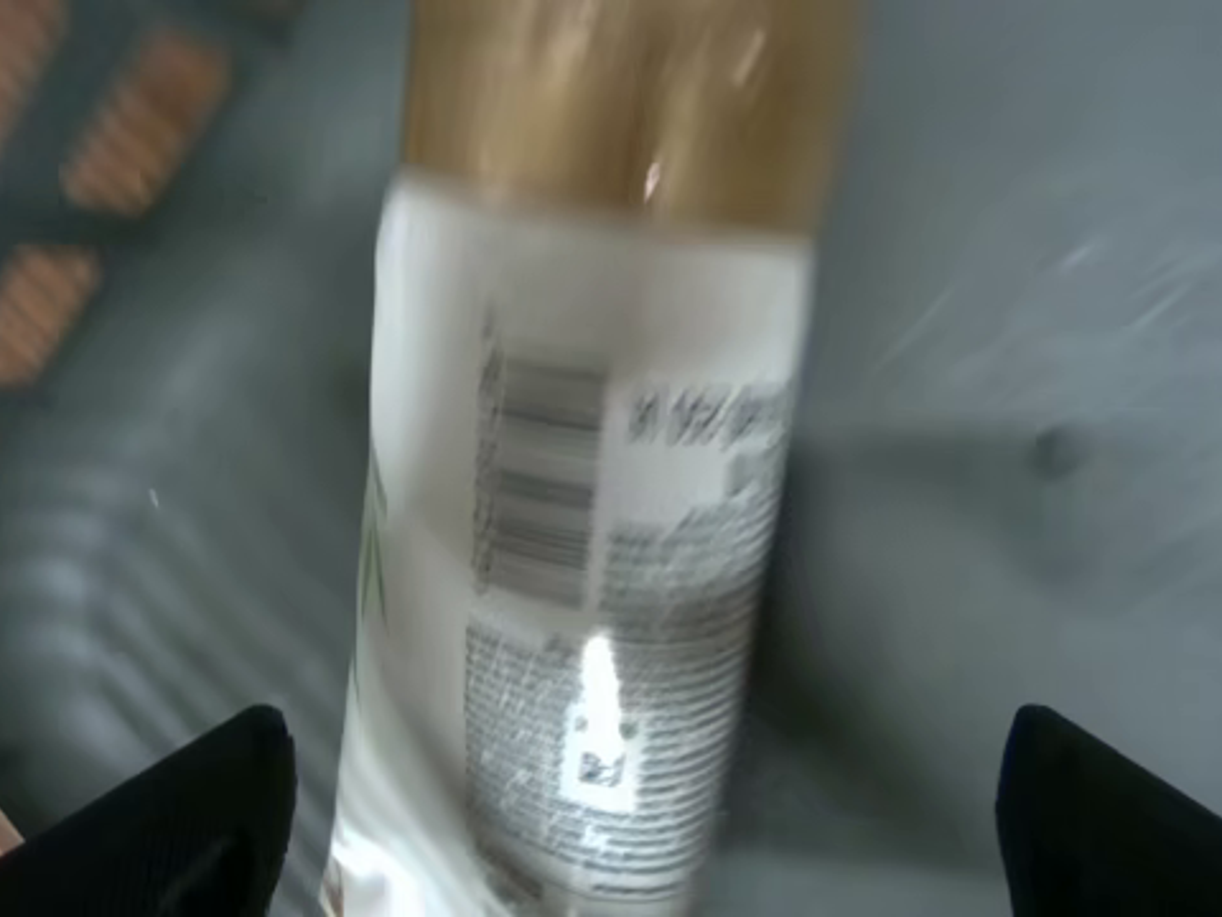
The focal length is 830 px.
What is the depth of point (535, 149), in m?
0.075
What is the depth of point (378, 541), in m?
0.100
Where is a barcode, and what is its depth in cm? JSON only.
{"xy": [540, 457], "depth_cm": 8.0}
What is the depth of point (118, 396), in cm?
14.0
